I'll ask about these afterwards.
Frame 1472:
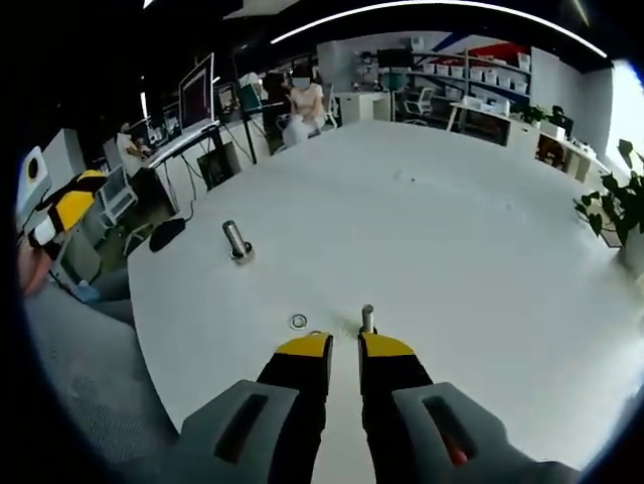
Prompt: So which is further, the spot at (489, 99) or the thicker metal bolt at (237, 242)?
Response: the spot at (489, 99)

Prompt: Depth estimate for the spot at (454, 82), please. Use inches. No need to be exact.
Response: about 136 in

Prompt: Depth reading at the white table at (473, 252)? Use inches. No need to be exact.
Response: about 10 in

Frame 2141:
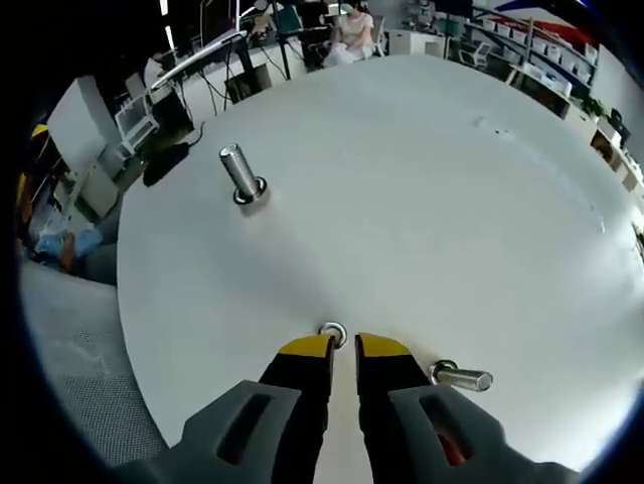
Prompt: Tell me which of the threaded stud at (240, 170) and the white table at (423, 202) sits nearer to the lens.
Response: the threaded stud

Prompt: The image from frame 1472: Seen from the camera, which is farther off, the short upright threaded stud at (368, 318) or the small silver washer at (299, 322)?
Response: the small silver washer

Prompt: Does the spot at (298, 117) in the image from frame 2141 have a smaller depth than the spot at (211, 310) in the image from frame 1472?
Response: nope

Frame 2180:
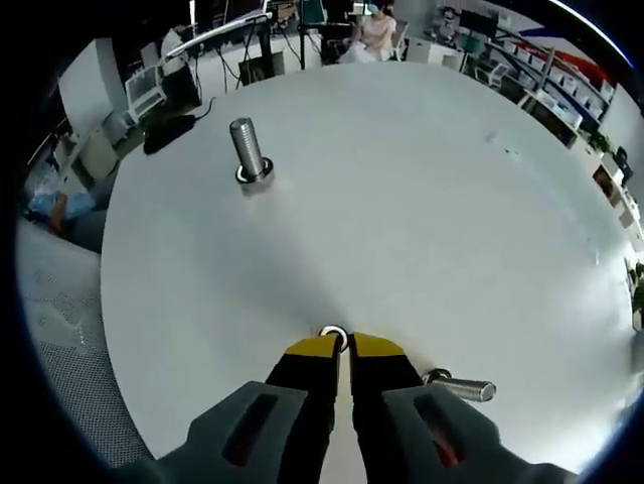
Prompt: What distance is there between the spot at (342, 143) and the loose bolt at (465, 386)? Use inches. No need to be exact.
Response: about 9 in

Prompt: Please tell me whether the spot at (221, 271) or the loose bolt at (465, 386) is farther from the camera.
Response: the spot at (221, 271)

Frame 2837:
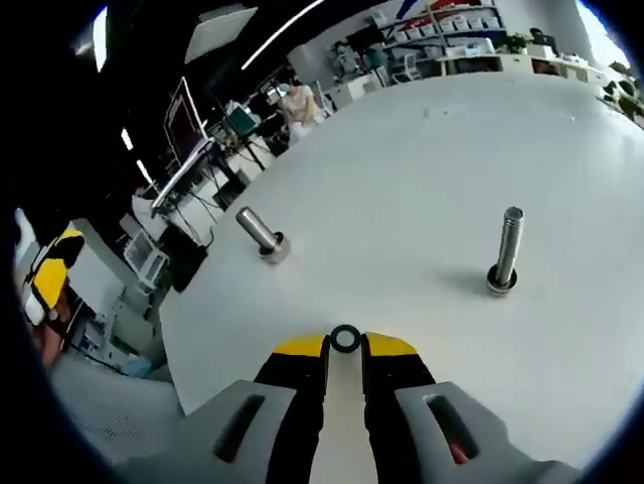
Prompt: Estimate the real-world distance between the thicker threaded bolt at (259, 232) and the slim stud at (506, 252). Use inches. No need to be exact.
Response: about 8 in

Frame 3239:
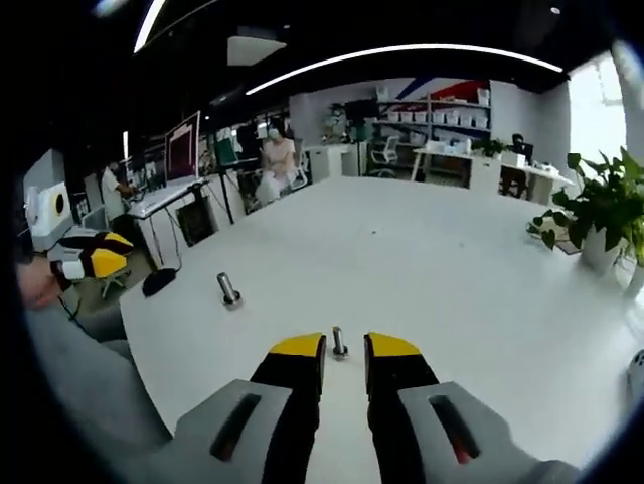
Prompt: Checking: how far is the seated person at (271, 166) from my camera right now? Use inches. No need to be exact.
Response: about 88 in

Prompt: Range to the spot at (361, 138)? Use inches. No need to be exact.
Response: about 151 in

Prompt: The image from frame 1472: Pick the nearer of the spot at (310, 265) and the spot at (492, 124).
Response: the spot at (310, 265)

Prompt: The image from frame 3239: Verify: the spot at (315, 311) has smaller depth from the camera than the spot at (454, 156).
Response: yep

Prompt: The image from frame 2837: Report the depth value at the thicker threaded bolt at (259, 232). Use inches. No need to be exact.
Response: about 8 in

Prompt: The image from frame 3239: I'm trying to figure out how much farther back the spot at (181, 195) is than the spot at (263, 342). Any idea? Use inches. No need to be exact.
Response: about 11 in

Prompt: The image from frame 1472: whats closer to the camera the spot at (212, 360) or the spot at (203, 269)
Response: the spot at (212, 360)

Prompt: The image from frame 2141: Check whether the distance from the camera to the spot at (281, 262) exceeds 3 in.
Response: yep

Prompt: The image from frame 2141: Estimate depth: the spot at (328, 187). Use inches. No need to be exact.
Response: about 8 in

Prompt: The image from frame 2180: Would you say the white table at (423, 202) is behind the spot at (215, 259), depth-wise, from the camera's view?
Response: yep

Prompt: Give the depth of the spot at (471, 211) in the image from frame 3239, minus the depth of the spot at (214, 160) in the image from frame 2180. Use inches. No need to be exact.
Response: 17 in

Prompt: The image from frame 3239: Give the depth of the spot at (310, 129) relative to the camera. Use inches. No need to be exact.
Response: about 224 in

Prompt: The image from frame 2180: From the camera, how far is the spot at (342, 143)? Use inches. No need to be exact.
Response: about 9 in

